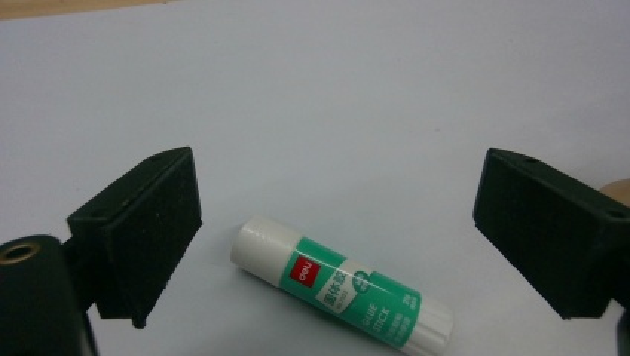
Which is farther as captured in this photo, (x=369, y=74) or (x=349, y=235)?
(x=369, y=74)

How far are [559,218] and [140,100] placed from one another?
0.235 m

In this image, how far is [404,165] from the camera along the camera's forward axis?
203 mm

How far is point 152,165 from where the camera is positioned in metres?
0.083

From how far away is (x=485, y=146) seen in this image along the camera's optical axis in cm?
21.8

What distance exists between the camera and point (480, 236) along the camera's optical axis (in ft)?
0.583

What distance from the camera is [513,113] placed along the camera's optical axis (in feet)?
0.783

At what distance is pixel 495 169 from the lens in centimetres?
9.0

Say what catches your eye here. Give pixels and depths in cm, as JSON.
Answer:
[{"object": "glue stick", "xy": [342, 284], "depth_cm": 13.5}]

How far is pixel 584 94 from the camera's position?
0.848ft

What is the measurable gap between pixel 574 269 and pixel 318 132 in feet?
0.535

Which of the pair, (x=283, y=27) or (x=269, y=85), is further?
(x=283, y=27)

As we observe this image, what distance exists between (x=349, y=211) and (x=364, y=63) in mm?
139

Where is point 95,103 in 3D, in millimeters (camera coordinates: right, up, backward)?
(-145, 50, -212)

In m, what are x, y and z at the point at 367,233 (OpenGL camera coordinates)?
(0.028, -0.030, -0.174)

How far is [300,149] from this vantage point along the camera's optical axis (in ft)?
0.669

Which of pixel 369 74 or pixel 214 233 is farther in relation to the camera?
pixel 369 74

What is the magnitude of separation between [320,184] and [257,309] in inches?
3.01
